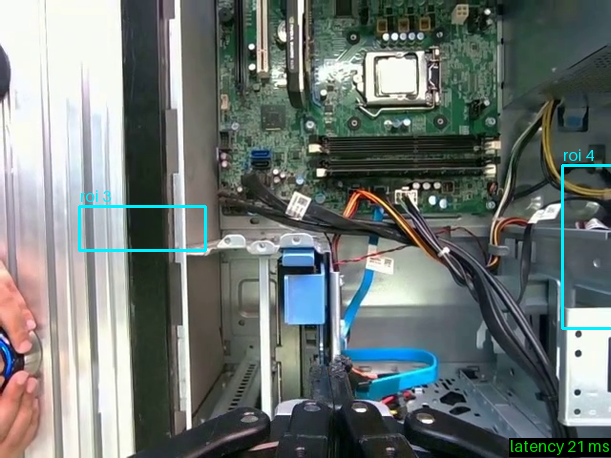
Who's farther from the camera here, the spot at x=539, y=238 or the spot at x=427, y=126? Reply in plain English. Of the two, the spot at x=539, y=238 and the spot at x=427, y=126, the farther is the spot at x=427, y=126.
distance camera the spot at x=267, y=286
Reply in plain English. Looking through the camera, the spot at x=267, y=286 is about 20.1 cm away.
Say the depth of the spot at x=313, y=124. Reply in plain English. Judging by eye, the spot at x=313, y=124 is 33.2 cm from the camera.
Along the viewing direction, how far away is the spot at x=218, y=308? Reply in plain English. Relative to the camera, the spot at x=218, y=308 sits at a depth of 34.2 cm.
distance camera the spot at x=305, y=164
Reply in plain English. The distance between the camera and the spot at x=305, y=164 comes out to 33.5 cm.
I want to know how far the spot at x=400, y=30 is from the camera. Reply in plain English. In this image, the depth of the spot at x=400, y=30 is roughly 32.4 cm.
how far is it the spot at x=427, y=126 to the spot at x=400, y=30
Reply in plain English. The distance from the spot at x=427, y=126 to the spot at x=400, y=30 is 8.6 cm.
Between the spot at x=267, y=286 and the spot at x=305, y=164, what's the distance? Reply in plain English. In the real scene, the spot at x=267, y=286 and the spot at x=305, y=164 are separated by 16.2 cm, point to point.
